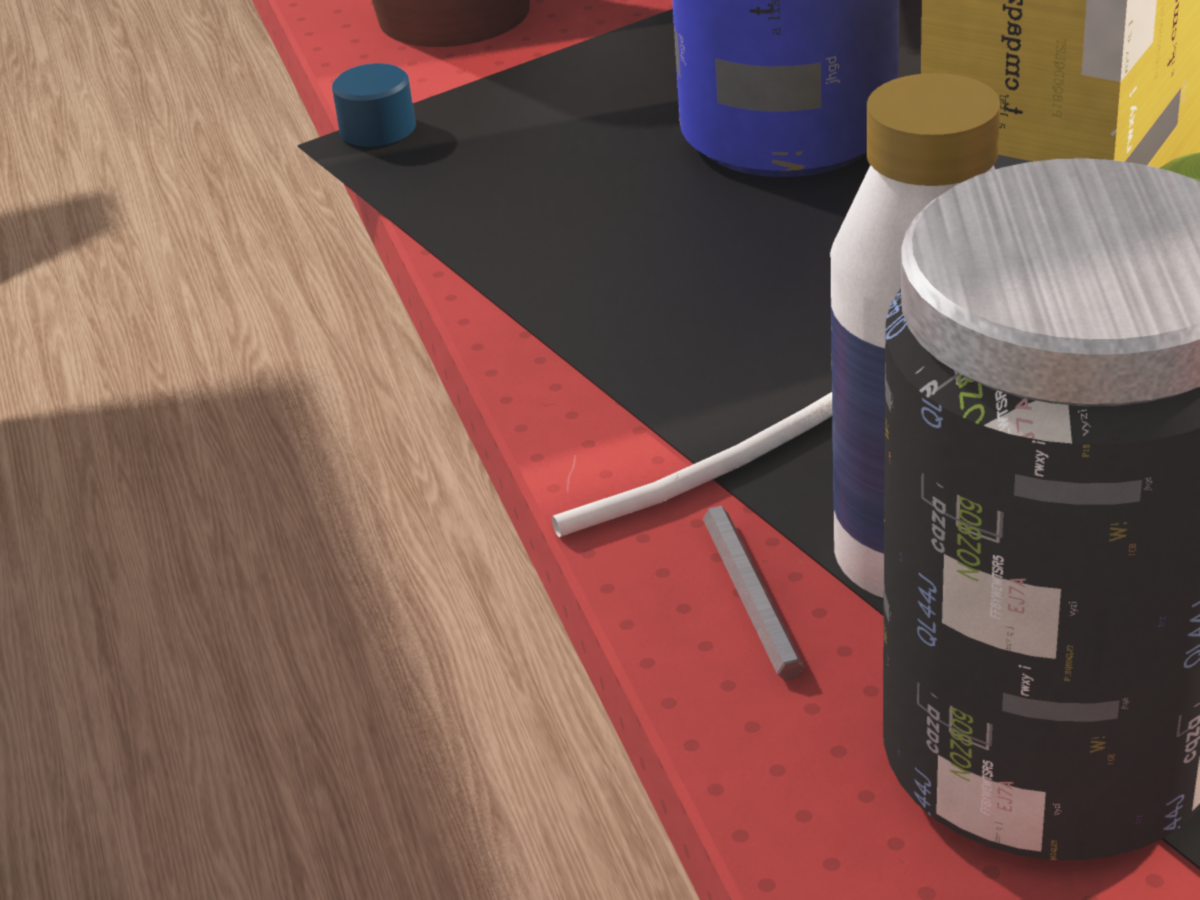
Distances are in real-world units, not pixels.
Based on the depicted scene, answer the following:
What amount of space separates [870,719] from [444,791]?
3.465ft

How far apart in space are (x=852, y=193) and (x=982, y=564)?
31.0cm

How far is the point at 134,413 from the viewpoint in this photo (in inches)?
76.62

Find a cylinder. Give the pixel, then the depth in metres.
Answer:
(373,105), 0.735 metres

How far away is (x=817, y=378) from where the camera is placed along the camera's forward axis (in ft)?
1.992

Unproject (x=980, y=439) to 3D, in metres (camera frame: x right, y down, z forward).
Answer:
(0.072, -0.002, 0.386)

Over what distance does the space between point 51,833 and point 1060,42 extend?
1143mm

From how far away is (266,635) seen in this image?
5.488 feet

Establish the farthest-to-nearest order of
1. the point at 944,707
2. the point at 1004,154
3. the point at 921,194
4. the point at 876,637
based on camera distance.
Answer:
1. the point at 1004,154
2. the point at 876,637
3. the point at 921,194
4. the point at 944,707

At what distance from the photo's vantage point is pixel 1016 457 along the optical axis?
38.3 cm

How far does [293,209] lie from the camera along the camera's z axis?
7.349 ft

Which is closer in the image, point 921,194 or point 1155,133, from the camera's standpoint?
point 921,194

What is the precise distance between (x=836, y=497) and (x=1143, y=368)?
16.3cm

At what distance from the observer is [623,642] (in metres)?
0.522

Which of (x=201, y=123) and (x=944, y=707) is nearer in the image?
(x=944, y=707)

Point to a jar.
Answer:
[1046, 509]

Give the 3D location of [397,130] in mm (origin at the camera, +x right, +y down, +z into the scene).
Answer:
(-74, -117, 744)

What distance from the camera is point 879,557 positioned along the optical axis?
1.702 feet

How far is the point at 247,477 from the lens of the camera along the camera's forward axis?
6.068 ft
